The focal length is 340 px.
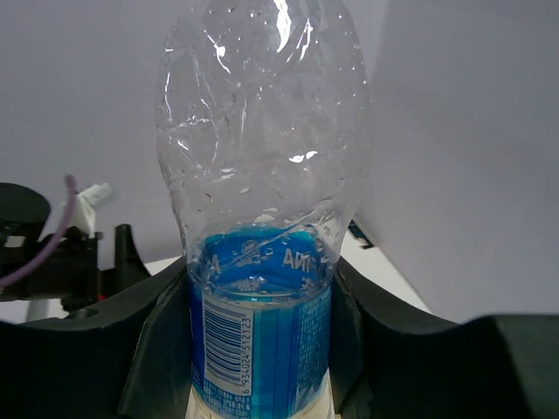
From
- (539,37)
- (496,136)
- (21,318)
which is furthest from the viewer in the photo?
(21,318)

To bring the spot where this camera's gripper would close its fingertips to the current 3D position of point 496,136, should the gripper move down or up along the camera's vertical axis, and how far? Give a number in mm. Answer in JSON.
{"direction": "up", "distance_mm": 129}

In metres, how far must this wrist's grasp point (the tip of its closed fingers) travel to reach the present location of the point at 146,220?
0.633

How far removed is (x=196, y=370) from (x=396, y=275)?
0.699 m

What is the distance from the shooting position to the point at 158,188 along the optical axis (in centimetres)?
68.6

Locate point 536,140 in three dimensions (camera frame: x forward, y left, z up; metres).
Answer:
(0.438, -0.333, 0.097)

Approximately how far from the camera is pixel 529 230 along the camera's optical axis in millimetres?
466

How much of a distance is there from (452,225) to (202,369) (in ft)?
1.919

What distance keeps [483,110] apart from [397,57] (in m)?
0.216

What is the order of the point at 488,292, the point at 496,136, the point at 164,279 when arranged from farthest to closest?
the point at 488,292 → the point at 496,136 → the point at 164,279

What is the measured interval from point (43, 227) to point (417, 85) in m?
0.604

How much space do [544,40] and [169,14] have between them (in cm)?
50.9

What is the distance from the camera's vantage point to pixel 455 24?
1.695ft

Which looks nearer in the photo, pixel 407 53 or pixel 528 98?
pixel 528 98

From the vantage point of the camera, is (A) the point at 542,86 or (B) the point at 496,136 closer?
(A) the point at 542,86

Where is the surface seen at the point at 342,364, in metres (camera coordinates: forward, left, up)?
(0.092, -0.017, -0.040)

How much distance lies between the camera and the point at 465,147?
1.767ft

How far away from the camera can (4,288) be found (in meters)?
0.322

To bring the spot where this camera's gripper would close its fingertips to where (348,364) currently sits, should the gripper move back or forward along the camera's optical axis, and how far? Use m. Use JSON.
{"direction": "back", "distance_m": 0.065}

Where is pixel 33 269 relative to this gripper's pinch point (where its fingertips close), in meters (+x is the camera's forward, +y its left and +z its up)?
(0.179, 0.233, -0.036)

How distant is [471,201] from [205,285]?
0.557 metres

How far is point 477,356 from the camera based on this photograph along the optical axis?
0.036 m

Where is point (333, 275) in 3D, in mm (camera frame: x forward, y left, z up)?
(108, -17, -19)

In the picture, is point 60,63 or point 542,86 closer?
point 542,86

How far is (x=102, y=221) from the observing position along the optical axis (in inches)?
26.82

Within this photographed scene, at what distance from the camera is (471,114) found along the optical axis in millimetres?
519

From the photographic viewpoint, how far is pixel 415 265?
2.293ft
